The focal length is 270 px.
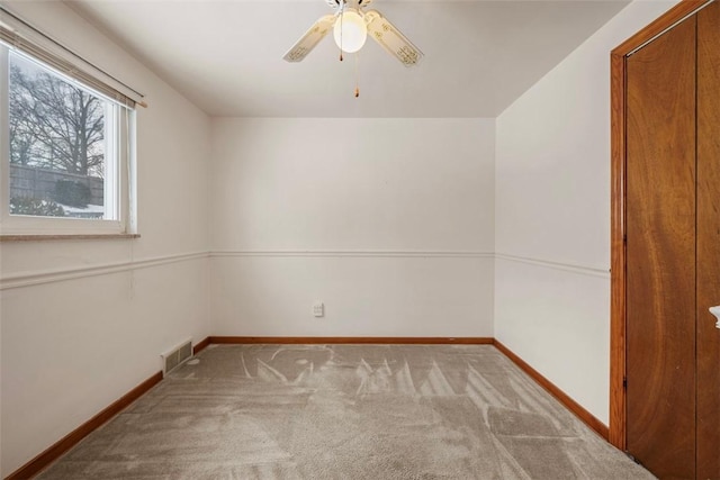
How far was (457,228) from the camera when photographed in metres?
2.77

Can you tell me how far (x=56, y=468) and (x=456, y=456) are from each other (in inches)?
76.1

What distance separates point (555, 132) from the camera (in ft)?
6.18

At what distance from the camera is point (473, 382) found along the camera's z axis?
6.67 ft

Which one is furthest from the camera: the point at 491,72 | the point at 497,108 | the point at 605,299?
the point at 497,108

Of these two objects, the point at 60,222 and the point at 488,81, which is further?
the point at 488,81

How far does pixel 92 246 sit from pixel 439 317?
8.99 feet

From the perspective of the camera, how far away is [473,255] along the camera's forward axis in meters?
2.77

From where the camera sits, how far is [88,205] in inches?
63.2

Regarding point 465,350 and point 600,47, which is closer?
point 600,47

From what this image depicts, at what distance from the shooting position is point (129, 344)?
1.79 meters

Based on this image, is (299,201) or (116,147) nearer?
(116,147)

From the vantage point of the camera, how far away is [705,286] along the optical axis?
1.10m

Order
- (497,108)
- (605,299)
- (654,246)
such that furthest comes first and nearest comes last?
(497,108), (605,299), (654,246)

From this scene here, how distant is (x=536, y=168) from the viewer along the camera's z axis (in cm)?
211

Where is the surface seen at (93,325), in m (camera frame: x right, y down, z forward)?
(-1.51, 0.49, 1.54)

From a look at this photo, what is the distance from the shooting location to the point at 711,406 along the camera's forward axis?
109 cm

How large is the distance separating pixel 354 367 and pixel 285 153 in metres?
2.13

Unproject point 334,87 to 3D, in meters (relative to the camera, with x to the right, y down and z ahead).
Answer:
(-0.20, -1.20, 2.13)

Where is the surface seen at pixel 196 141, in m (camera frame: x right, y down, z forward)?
(-1.53, -0.92, 2.53)

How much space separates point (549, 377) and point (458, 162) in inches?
77.7

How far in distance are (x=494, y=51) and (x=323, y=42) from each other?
1.06 m

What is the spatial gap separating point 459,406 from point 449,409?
8 cm
